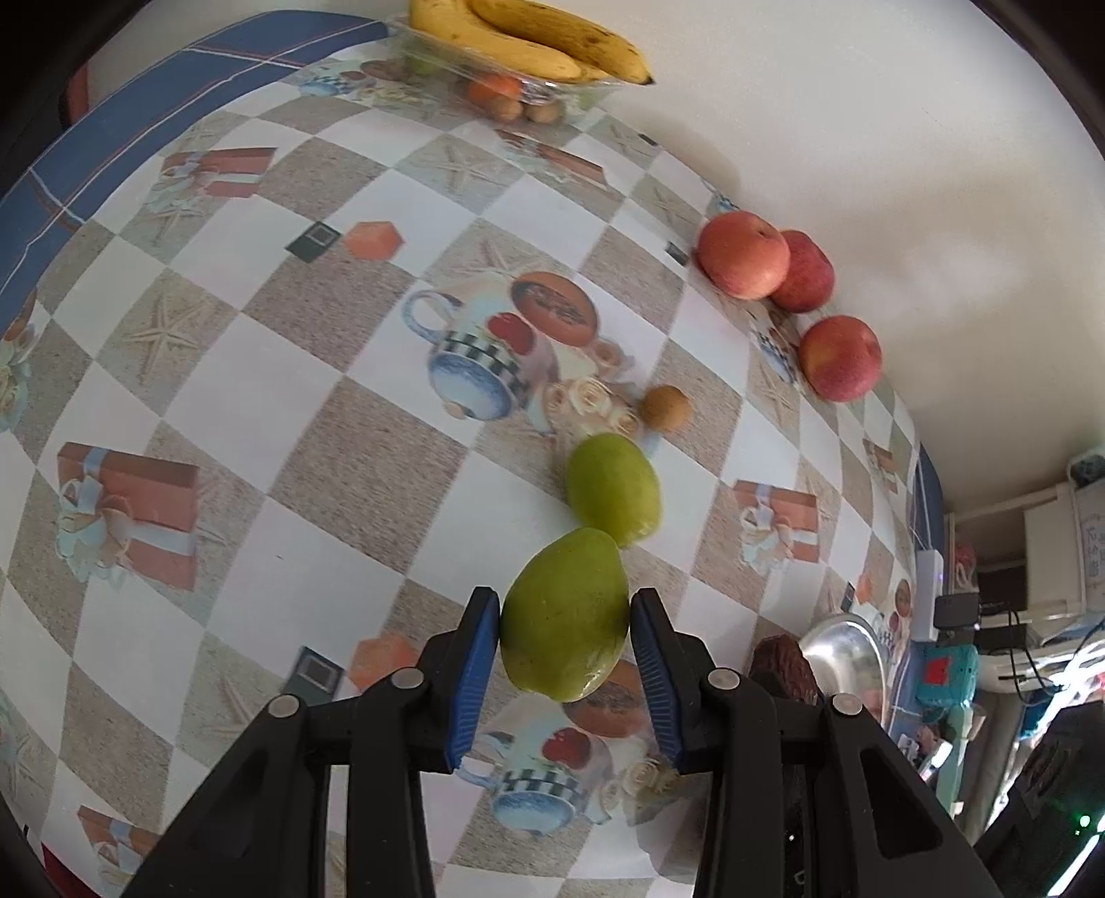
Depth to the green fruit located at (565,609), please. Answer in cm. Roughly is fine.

11 centimeters or so.

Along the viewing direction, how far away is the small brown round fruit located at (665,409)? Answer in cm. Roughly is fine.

20 centimeters.

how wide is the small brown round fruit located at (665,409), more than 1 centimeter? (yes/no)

yes

